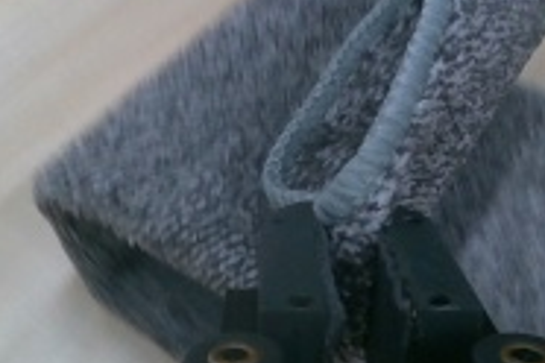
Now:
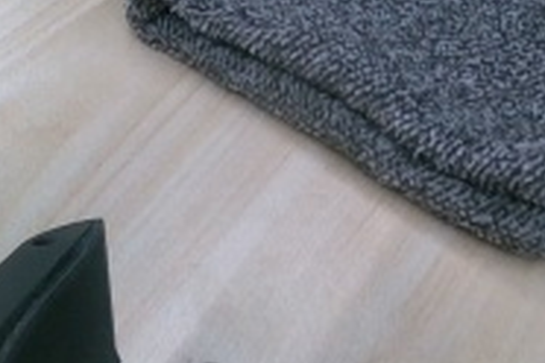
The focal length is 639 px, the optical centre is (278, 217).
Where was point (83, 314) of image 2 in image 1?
on the gripper
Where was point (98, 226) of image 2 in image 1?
on the gripper
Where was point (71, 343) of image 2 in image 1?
on the gripper
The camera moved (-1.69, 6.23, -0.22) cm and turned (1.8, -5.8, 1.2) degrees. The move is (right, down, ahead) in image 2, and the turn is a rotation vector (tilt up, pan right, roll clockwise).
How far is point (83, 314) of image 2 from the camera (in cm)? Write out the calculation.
Same point in image 1: it moves with the camera, so can't triangulate
Estimated depth ≈ 8.6 cm
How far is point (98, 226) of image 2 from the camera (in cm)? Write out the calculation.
Same point in image 1: it moves with the camera, so can't triangulate
Estimated depth ≈ 9.3 cm
